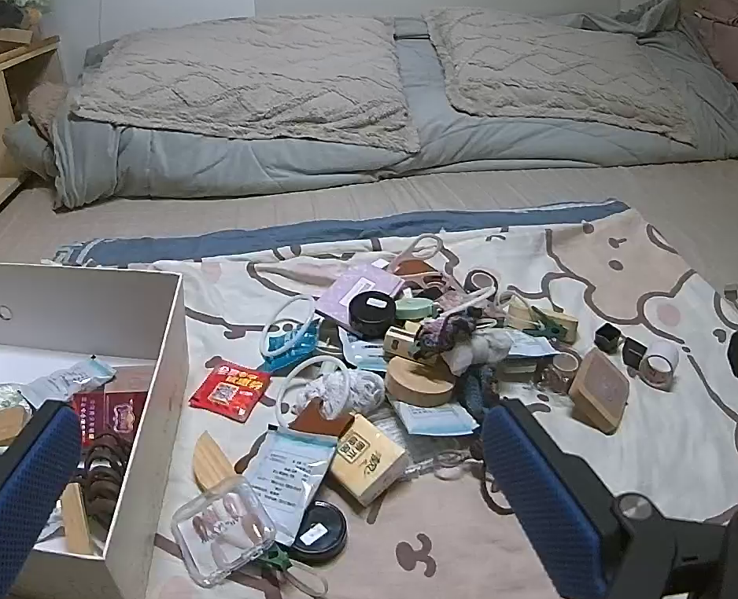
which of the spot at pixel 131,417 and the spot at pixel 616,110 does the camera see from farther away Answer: spot at pixel 616,110
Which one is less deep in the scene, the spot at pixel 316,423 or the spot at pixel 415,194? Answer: spot at pixel 316,423
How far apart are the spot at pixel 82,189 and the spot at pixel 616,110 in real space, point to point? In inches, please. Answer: 47.2
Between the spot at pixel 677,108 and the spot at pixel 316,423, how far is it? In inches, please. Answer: 49.8
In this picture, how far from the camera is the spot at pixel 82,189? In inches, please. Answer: 29.7
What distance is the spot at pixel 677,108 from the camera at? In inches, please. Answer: 41.4
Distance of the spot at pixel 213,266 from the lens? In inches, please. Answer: 24.1
